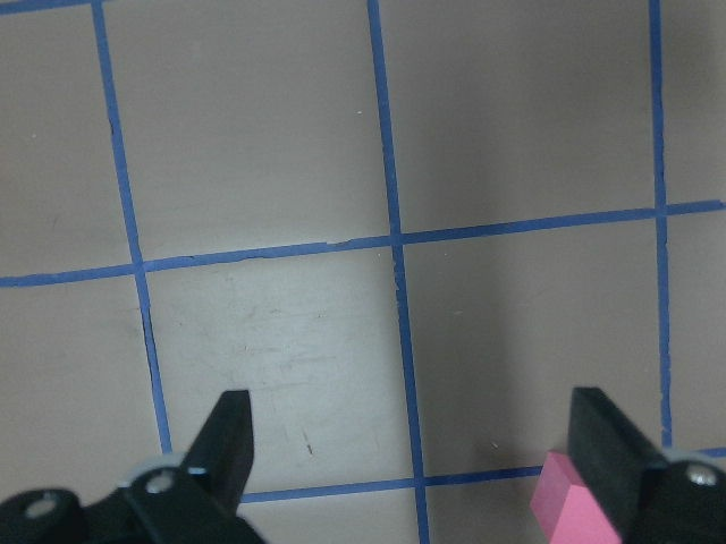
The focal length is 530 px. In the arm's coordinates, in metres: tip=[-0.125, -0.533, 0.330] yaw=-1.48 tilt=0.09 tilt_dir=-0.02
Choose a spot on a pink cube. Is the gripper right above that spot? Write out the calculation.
Pink cube: at (579, 516)
Spot straight below the gripper: (390, 272)
Gap right in the image: about 0.154 m
Gap up in the image: about -0.202 m
Image right, in the arm's axes = (cos(yaw), sin(yaw)) = (cos(-1.48), sin(-1.48)) = (0.091, -0.996)
Image up, in the arm's axes = (-sin(yaw), cos(yaw)) = (0.996, 0.091)
Move = gap right * image right + gap up * image up = 0.154 * (0.091, -0.996) + (-0.202) * (0.996, 0.091) = (-0.187, -0.172) m
Goal = tip + move = (-0.125, -0.533) + (-0.187, -0.172) = (-0.312, -0.705) m
Length of the move = sqrt((-0.187)^2 + (-0.172)^2) = 0.254 m
Lined up (within 0.02 m)? 0.254 >= 0.02, so no
